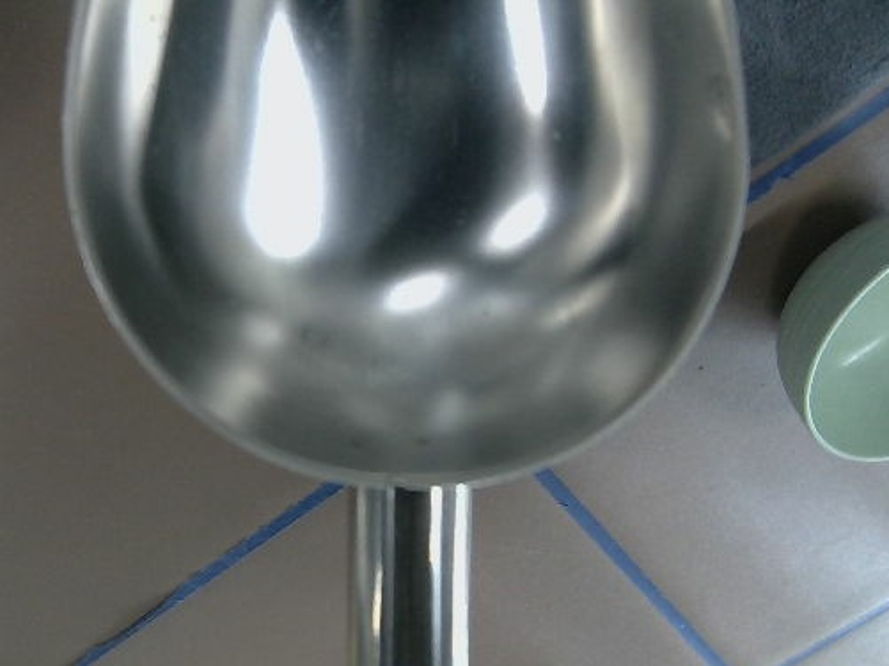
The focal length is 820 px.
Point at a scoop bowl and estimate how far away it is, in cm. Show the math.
Position in the image: (409, 167)
Edges: (70, 194), (742, 194)
Span in pixels = 742 − 70 = 672 px
Physical span ≈ 11.3 cm
Depth = focal length × physical span / span in pixels = 820 × 11.3 / 672 = 13.8 cm
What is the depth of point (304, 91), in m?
0.131
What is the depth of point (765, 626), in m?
0.587
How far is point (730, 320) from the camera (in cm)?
42.3
